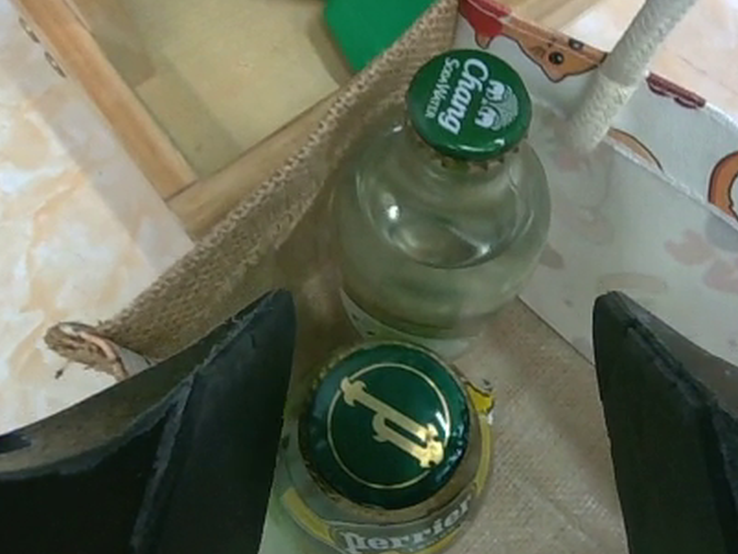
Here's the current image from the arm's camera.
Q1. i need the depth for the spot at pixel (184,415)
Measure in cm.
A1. 9 cm

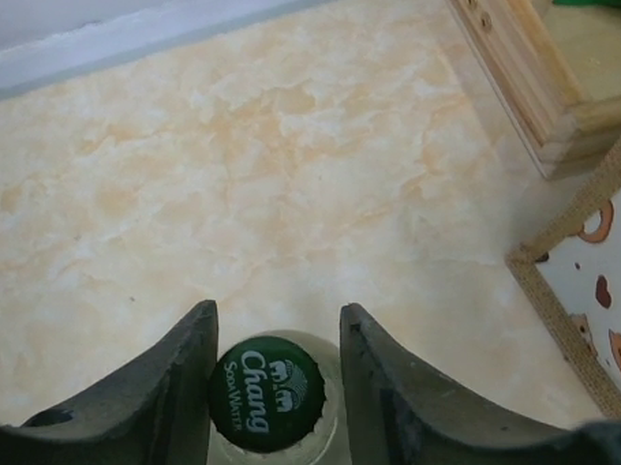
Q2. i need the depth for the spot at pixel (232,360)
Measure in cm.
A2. 12 cm

